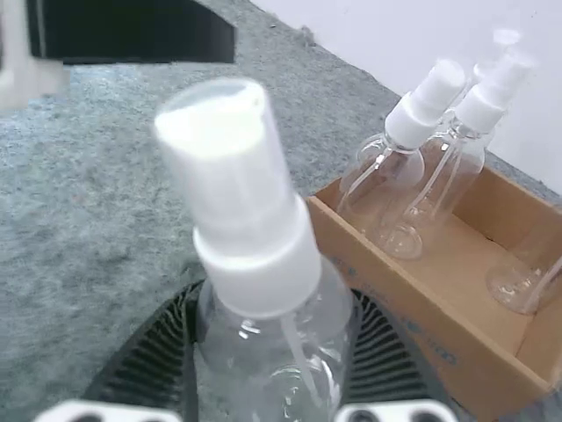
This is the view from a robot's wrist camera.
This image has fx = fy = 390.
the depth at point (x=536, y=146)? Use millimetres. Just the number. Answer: 408
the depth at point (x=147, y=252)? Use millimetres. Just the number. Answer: 240
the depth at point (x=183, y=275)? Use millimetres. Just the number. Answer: 235
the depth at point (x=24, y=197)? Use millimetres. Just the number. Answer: 244
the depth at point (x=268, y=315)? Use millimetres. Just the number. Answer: 95
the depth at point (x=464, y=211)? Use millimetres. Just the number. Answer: 330
